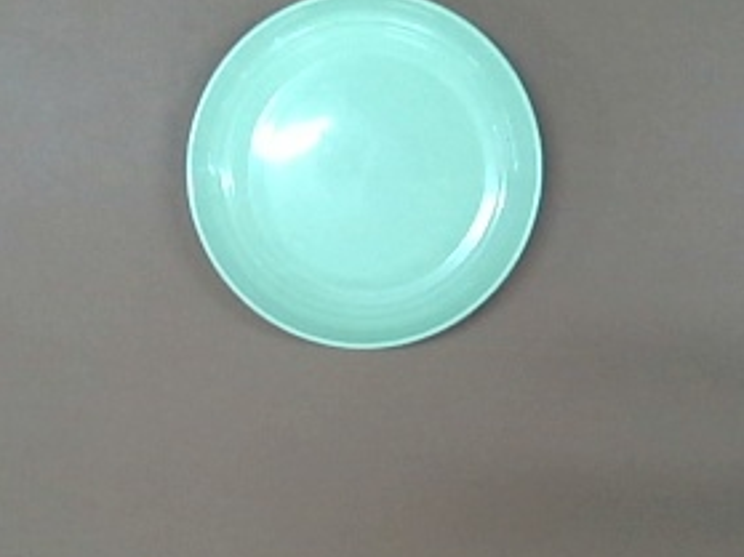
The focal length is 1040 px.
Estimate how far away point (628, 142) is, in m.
0.596
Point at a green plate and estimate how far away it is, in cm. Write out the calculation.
Pixel: (366, 166)
Endpoints: (185, 169), (542, 169)
Span in the image = 542 − 185 = 357 px
Real span ≈ 20.1 cm
Distance from the camera = focal length × real span ÷ span in the image = 1040 × 20.1 ÷ 357 = 58.6 cm
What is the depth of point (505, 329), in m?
0.614
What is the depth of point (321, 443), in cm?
62.8
